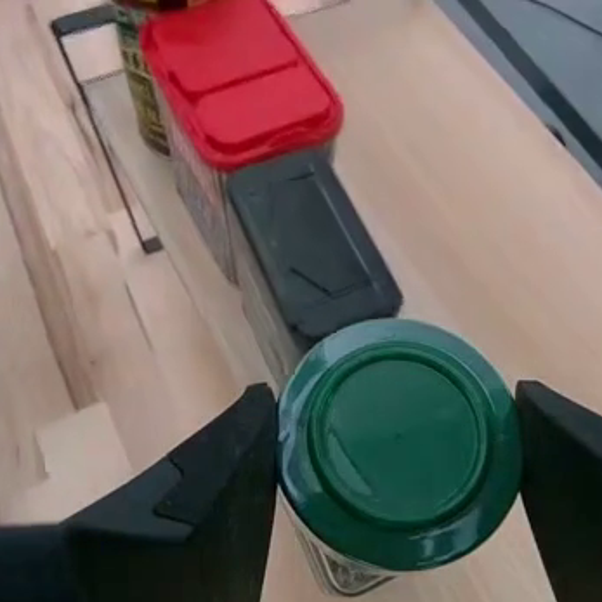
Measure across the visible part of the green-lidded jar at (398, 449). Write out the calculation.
Actual size ≈ 4.4 cm
Edge pixels: (355, 324), (439, 565)
Size in the image = √((439 - 355)² + (565 - 324)²) = 255 px
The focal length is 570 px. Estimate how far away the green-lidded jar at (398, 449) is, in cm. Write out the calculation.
Distance = focal length · actual size / size in the image = 570 · 4.4 / 255 = 9.8 cm
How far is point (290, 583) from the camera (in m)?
0.323
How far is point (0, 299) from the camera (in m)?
0.377
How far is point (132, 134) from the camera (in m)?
0.262
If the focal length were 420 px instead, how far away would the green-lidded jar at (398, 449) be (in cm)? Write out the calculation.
Distance = focal length · actual size / size in the image = 420 · 4.4 / 255 = 7.2 cm
